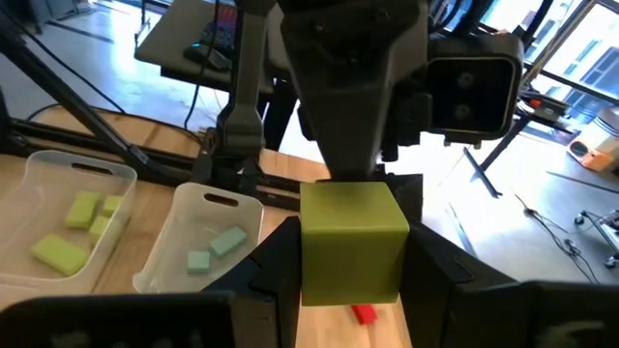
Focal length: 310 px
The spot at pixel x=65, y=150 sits 556 mm from the camera.
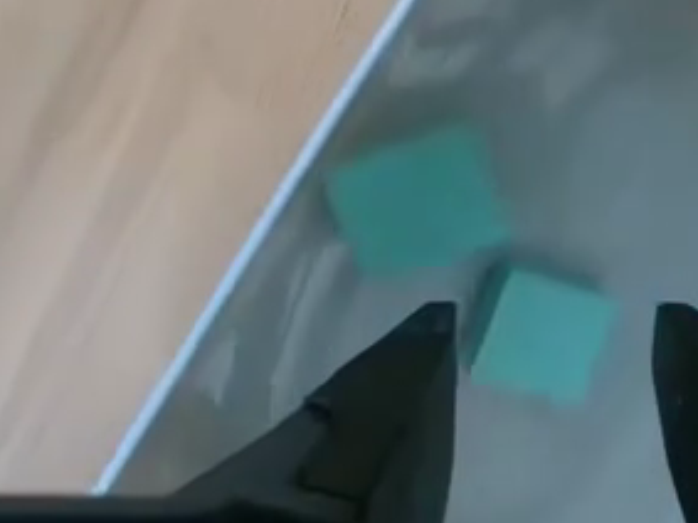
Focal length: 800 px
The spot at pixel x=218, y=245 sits 198 mm from the camera.
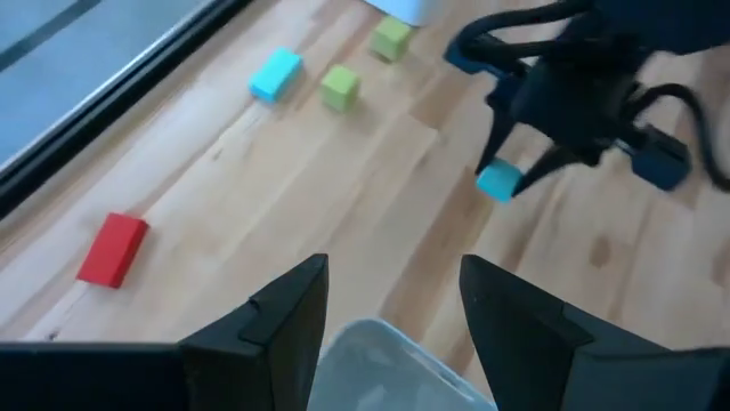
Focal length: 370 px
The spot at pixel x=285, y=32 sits 418 mm from the camera.
